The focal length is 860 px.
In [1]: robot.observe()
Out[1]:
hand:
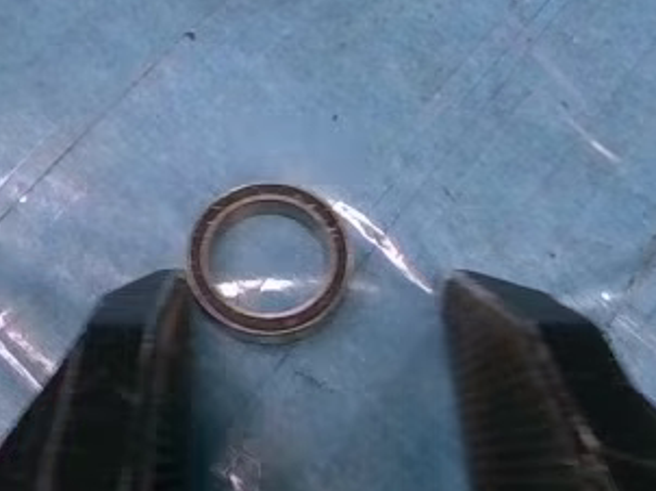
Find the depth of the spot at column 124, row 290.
8.8 centimetres.
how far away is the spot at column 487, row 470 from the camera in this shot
8.5 centimetres.
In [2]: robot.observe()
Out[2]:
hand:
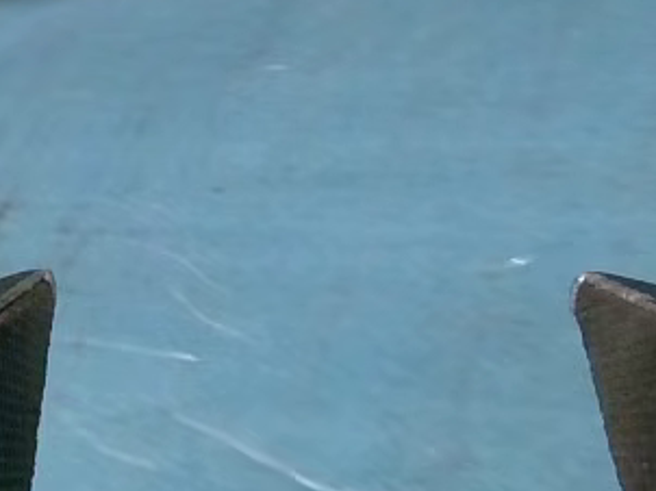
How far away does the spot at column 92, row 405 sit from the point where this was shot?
22.7 centimetres.
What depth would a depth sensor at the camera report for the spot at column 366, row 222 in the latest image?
23.4 centimetres.
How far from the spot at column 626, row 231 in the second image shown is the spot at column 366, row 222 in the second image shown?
6.5 centimetres.
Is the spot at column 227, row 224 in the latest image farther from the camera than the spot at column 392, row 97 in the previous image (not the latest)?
Yes.
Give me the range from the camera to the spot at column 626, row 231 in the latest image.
20.1 centimetres.
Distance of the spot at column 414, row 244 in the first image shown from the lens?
11.0 centimetres.
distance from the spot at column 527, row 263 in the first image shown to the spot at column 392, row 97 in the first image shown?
2.8 centimetres.
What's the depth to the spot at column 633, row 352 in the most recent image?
9.7 centimetres.
